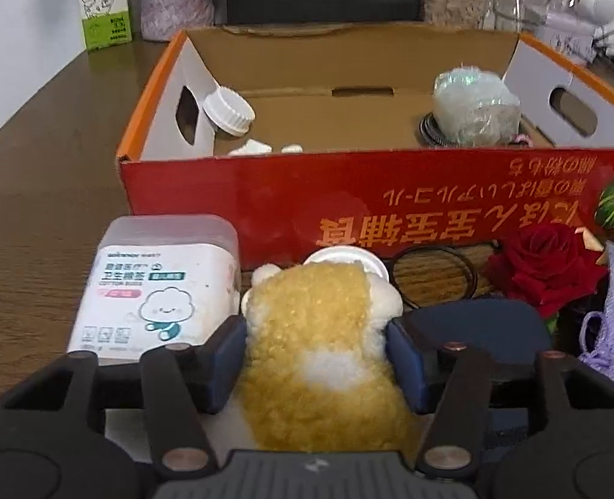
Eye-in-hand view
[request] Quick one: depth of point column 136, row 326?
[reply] 15.9 cm.
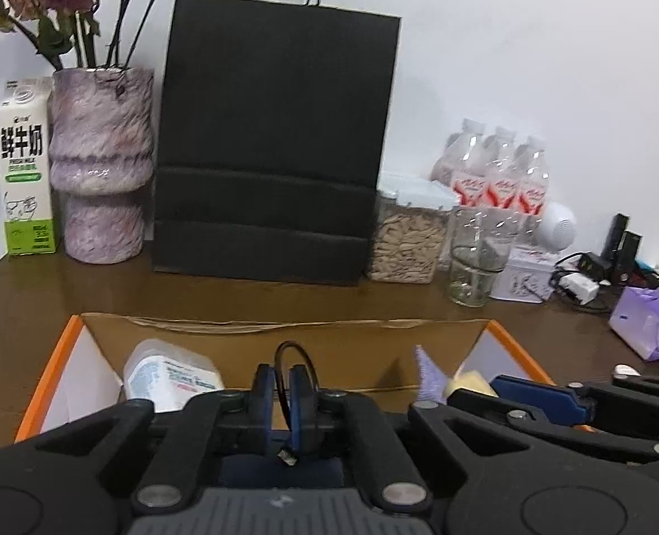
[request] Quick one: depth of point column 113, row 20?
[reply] 41.5 cm.
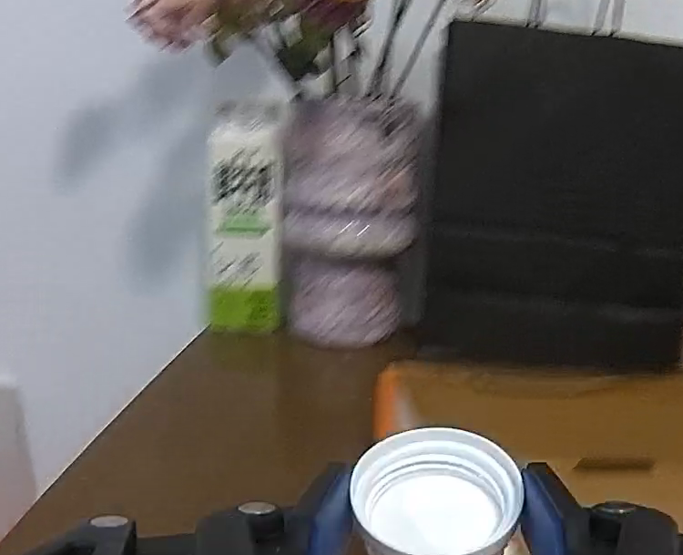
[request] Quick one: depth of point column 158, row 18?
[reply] 52.7 cm.
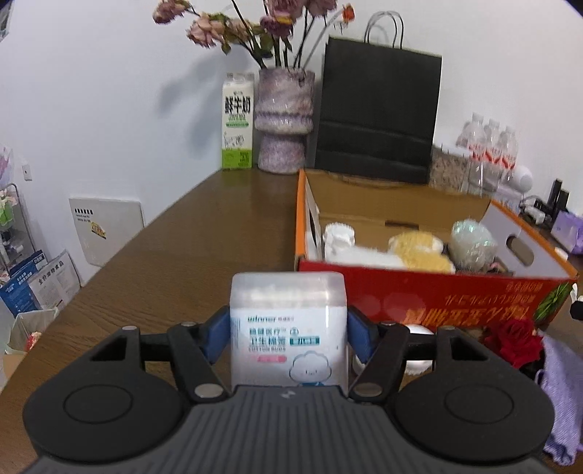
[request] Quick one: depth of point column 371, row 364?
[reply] 7.3 cm.
